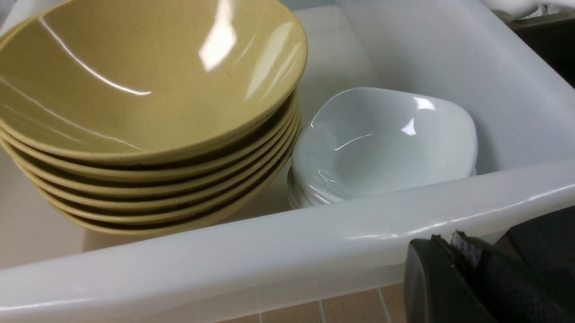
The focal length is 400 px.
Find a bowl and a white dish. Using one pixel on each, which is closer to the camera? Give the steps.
Bowl: at (154, 81), depth ≈ 37.8 cm
White dish: at (388, 139), depth ≈ 32.8 cm
Depths: 32.8 < 37.8
Closer: white dish
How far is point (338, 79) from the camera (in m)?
0.50
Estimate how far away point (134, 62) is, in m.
0.37
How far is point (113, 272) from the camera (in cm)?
18.0
